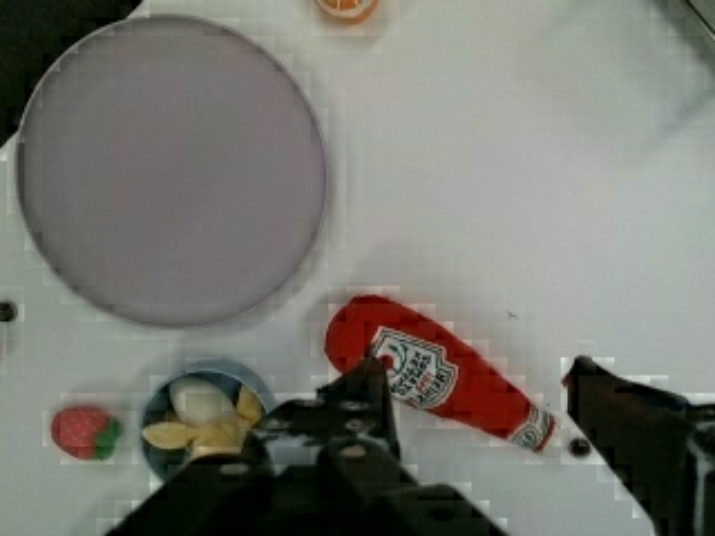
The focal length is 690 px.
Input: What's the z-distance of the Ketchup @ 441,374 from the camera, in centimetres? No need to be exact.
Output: Depth: 53 centimetres.
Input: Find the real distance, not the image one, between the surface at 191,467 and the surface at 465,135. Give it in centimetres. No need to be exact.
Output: Around 50 centimetres, point to point.
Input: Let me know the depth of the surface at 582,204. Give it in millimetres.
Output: About 563 millimetres.
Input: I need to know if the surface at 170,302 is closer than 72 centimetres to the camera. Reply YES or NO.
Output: YES
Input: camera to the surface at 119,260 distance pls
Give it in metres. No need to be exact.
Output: Looks like 0.54 metres.
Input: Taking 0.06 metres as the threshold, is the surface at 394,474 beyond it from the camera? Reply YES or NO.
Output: YES
